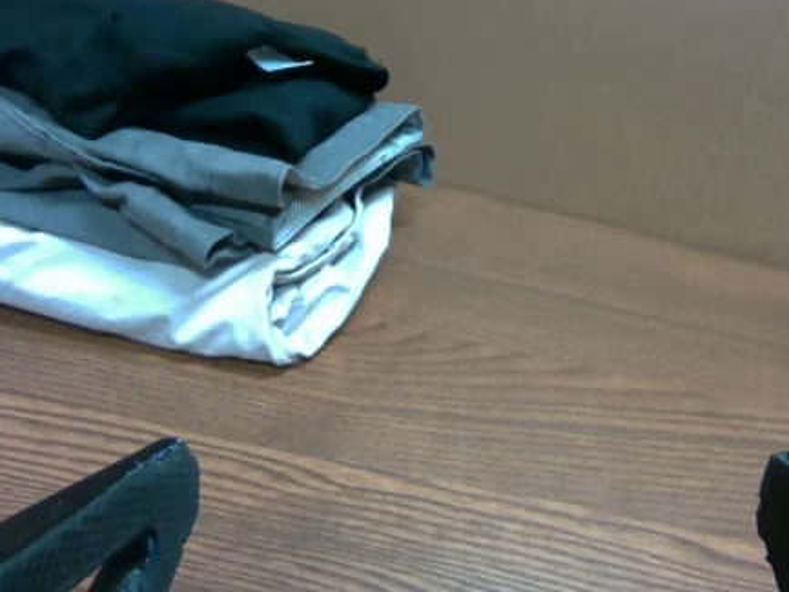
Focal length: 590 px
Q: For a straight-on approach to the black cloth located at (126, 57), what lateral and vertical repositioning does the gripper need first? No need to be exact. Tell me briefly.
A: Approximately 19cm to the left and 4cm up.
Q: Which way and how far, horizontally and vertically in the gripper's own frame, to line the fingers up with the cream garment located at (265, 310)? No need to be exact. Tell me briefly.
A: You'd move 12cm to the left and 9cm down.
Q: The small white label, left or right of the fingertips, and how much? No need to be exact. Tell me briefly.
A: My estimate is 13cm to the left.
